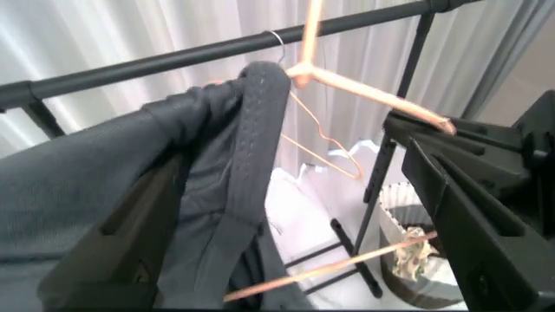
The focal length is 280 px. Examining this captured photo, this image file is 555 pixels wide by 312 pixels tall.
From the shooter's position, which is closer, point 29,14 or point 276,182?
point 29,14

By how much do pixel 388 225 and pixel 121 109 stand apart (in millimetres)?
1063

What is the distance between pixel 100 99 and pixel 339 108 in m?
1.039

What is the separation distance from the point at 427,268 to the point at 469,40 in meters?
1.230

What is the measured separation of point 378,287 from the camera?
1.211 metres

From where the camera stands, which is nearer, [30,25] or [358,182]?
[30,25]

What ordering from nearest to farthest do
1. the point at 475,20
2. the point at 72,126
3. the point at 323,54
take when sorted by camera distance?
the point at 72,126 < the point at 323,54 < the point at 475,20

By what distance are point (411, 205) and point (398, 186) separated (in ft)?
0.515

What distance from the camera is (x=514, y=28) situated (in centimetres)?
140.1

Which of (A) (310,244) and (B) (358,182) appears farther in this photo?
(B) (358,182)

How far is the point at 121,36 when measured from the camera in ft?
2.873

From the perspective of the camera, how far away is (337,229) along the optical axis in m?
1.400

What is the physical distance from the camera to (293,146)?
146.7cm

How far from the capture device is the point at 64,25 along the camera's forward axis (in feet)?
2.638

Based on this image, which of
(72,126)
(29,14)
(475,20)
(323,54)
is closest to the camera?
(29,14)

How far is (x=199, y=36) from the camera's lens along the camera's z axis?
969 mm

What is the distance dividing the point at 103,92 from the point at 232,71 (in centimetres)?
46.2

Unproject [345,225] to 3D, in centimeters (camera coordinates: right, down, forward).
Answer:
(35.8, 35.0, 144.3)

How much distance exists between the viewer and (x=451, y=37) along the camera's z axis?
1.388m

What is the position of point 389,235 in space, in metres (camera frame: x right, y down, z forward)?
(0.419, 0.286, 1.032)

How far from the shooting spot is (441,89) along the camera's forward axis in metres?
1.660

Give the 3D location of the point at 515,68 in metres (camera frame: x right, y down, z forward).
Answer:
(1.160, -0.430, 1.352)

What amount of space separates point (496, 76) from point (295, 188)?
121.1cm
